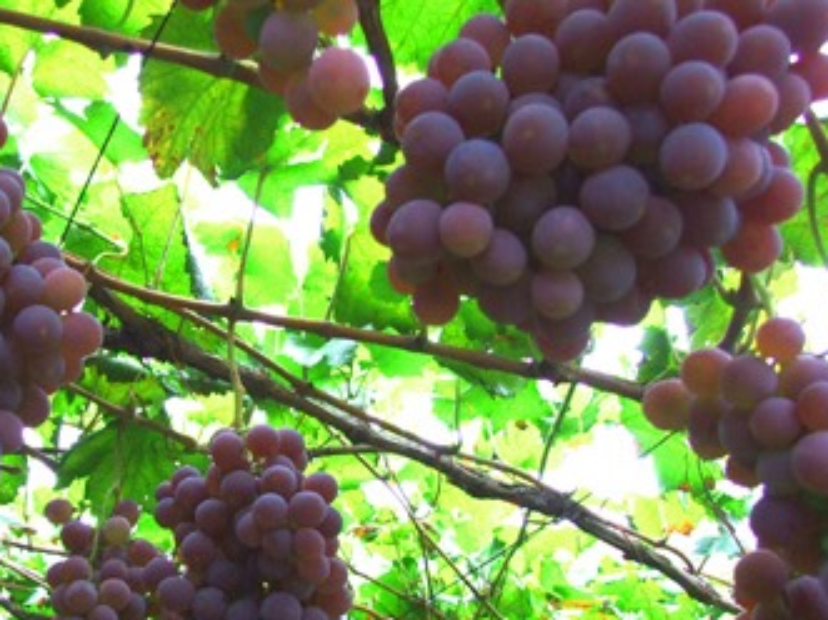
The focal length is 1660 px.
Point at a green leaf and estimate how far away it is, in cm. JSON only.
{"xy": [203, 113], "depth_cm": 86.4}
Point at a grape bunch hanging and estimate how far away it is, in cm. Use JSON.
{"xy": [211, 616], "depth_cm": 89.1}
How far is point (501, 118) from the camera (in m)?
0.630
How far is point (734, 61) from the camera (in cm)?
62.6
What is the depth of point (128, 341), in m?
1.113
